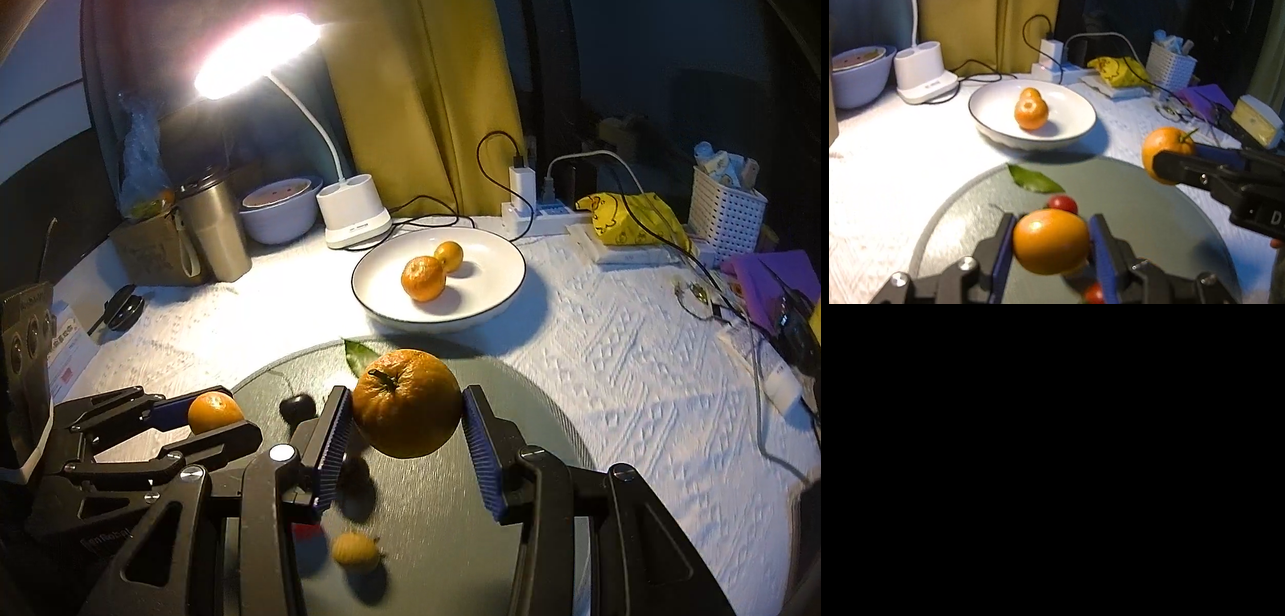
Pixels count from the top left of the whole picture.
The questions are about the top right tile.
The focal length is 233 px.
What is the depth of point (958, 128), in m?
0.292
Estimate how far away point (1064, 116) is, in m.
0.346
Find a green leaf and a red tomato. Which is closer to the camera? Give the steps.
Green leaf: pixel (1036, 181), depth ~ 23.7 cm
Red tomato: pixel (1095, 299), depth ~ 13.2 cm
Depths: 13.2 < 23.7
Closer: red tomato
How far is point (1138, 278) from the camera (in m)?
0.071
